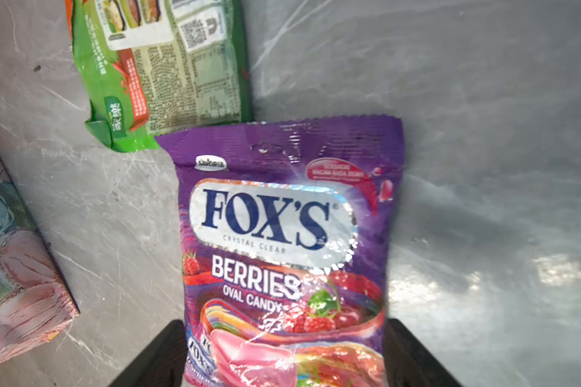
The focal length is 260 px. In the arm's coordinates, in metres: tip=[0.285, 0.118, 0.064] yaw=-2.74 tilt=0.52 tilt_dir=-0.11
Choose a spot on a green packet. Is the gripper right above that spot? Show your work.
Green packet: pixel (153, 11)
Going straight down, the gripper lands at: (309, 298)
Offset right in the picture ≈ -0.104 m
Offset up in the picture ≈ 0.127 m
Picture right, in the arm's axes = (cos(yaw), sin(yaw)) = (cos(-2.74), sin(-2.74)) = (-0.920, -0.391)
Picture up, in the arm's axes = (-sin(yaw), cos(yaw)) = (0.391, -0.920)
Move = offset right × picture right + offset up × picture up = -0.104 × (-0.920, -0.391) + 0.127 × (0.391, -0.920) = (0.145, -0.076) m
New position = tip + move = (0.285, 0.118) + (0.145, -0.076) = (0.430, 0.042) m
Distance to move = √(0.145² + (-0.076)²) = 0.164 m
Lined up (within 0.02 m)? 0.164 ≥ 0.02, so no
